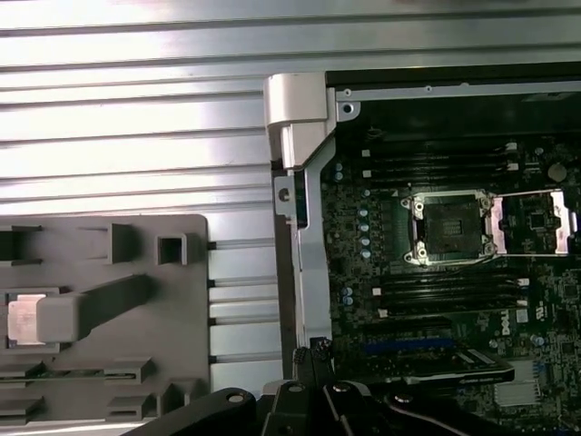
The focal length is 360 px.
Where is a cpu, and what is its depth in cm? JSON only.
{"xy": [23, 318], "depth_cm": 35.2}
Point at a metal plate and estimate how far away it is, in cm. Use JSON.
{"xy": [536, 222], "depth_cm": 37.0}
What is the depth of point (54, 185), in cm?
37.9
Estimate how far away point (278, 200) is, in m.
0.228
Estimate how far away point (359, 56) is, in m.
0.387
